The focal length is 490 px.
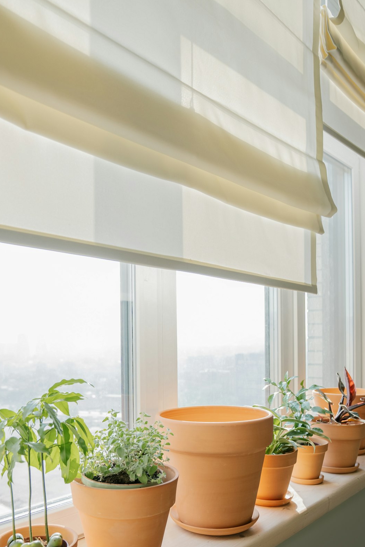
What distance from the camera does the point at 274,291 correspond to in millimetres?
1565

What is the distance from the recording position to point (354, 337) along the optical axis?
6.78 feet

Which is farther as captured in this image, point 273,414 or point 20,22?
point 273,414

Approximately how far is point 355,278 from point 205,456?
1.47 meters

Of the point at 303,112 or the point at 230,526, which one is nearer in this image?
the point at 230,526

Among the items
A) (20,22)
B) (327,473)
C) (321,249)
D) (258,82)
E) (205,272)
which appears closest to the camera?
(20,22)

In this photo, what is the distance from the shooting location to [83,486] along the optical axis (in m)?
0.68

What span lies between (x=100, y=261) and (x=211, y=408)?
0.39 metres

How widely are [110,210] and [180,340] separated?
0.51 metres

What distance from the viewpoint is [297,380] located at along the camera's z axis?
162 centimetres

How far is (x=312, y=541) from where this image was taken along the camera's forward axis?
1202mm

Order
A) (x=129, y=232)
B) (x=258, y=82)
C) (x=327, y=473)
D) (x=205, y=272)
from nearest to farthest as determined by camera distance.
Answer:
(x=129, y=232) < (x=205, y=272) < (x=258, y=82) < (x=327, y=473)

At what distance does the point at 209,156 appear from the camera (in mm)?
851

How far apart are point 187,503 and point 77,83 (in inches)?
28.1

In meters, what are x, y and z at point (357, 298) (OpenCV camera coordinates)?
(0.75, 0.11, 2.11)

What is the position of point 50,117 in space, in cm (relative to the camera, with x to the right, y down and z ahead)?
(-17, -20, 65)

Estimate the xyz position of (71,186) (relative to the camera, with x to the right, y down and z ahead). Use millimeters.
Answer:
(-151, -119, 681)

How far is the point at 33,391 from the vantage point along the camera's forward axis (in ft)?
2.75

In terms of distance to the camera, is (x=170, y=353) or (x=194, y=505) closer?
(x=194, y=505)

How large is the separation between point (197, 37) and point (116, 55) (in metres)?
0.22

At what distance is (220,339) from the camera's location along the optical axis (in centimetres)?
129

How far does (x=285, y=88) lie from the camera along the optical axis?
1119 millimetres

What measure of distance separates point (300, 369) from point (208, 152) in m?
1.01
